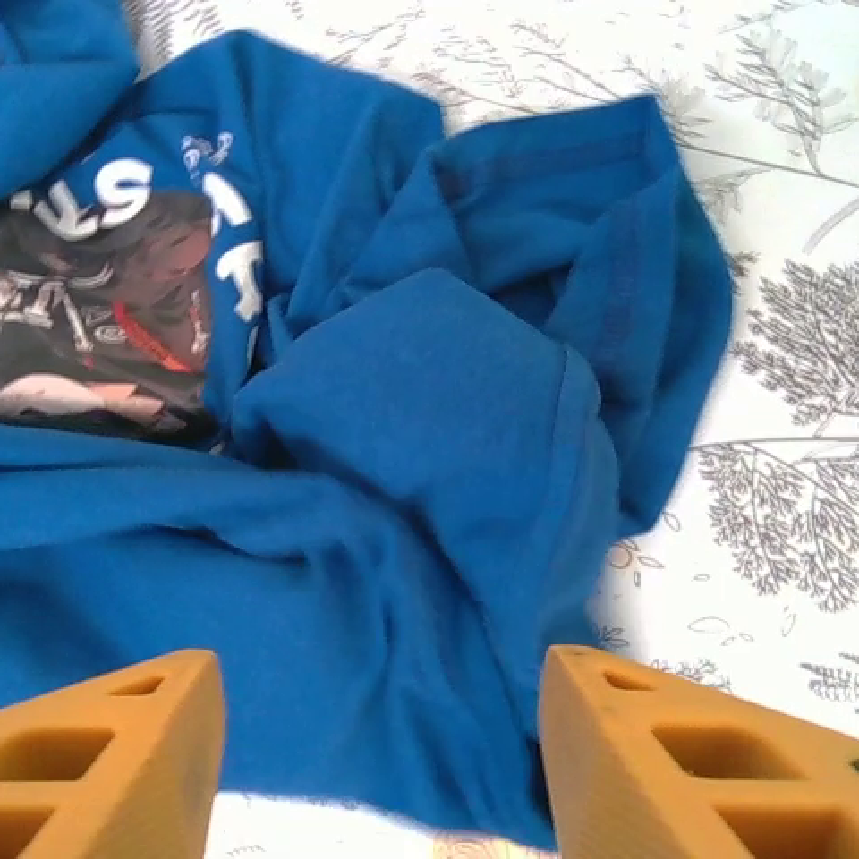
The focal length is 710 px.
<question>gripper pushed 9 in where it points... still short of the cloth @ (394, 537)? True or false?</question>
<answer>false</answer>
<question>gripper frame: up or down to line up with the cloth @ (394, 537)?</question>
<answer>down</answer>
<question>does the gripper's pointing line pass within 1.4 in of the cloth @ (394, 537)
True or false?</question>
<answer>false</answer>
